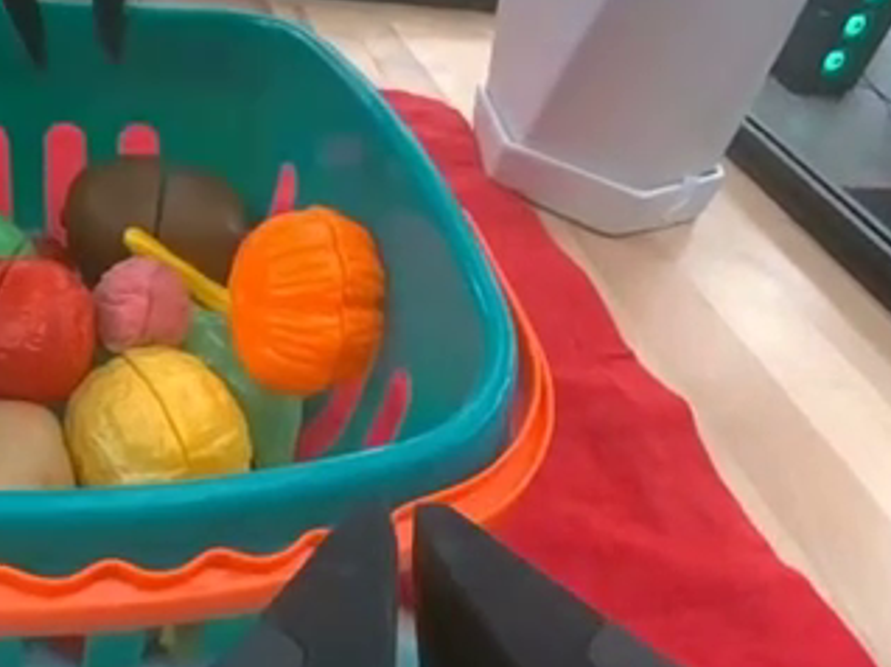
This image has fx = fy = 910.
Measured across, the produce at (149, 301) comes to 0.026 m.
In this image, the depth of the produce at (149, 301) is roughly 0.263 m.
